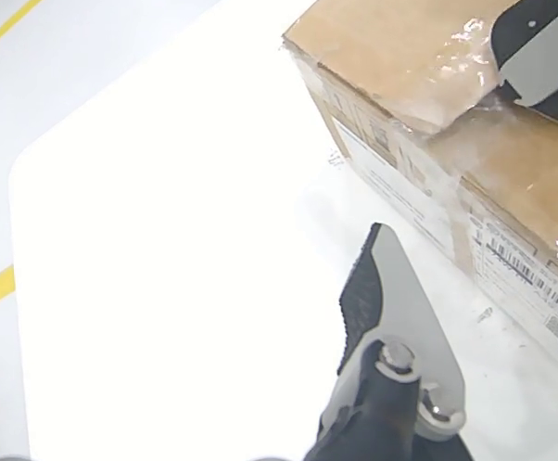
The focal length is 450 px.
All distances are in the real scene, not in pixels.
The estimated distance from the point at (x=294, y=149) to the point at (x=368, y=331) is three hundred fifty-two millimetres.
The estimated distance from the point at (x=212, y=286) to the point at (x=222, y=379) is eighty-four millimetres.
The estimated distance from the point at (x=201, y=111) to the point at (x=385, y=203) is two hundred thirty millimetres.
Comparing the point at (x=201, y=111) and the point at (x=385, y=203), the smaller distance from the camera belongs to the point at (x=385, y=203).
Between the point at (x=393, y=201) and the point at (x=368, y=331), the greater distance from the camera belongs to the point at (x=393, y=201).
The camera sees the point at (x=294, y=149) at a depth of four hundred forty-six millimetres.
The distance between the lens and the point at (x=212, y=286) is four hundred twenty millimetres.
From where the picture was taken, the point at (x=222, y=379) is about three hundred eighty-five millimetres away.
